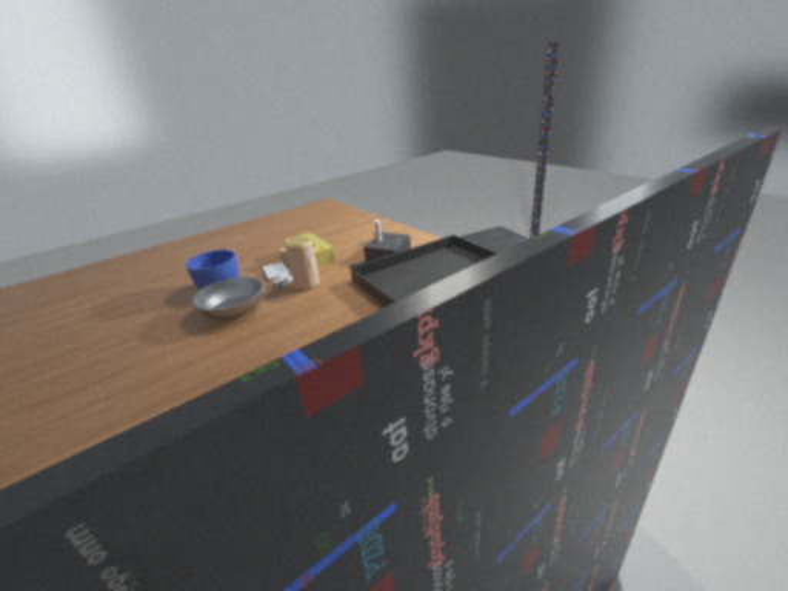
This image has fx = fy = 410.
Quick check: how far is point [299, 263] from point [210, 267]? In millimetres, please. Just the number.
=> 287
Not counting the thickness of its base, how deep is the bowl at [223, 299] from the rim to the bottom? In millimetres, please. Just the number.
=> 41
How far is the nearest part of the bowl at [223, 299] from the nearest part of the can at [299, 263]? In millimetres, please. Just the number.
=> 76
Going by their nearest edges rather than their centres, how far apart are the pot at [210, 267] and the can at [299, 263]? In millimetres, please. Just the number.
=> 144
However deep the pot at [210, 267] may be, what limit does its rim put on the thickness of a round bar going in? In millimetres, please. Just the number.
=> 114
